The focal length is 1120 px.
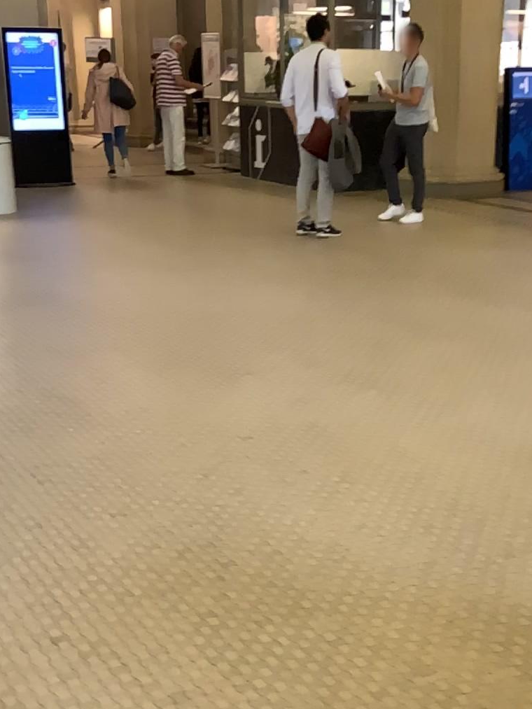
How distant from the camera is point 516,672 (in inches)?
107

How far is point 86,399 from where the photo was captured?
5.04 m

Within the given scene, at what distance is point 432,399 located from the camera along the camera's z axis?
496 centimetres

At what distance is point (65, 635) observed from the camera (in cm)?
297

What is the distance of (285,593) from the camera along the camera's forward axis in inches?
125

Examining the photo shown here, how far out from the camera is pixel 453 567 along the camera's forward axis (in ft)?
10.9

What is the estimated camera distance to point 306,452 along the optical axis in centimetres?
436
